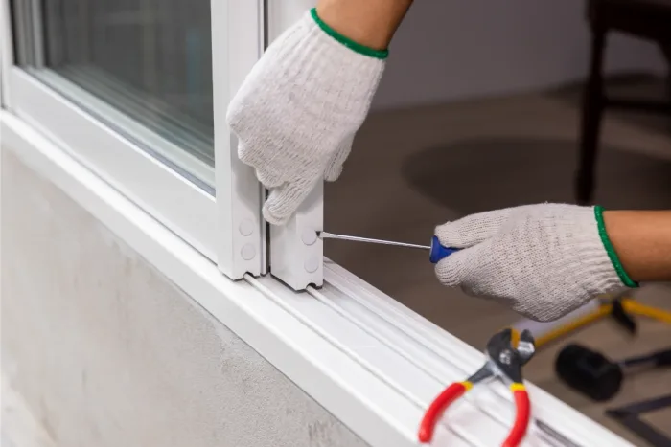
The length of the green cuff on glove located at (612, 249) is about 7.5 centimeters.
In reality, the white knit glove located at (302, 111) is 10.6 centimeters wide.
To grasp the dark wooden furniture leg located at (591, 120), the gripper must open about 3.8 centimeters.
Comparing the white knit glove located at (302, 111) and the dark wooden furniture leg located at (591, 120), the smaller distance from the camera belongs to the white knit glove.
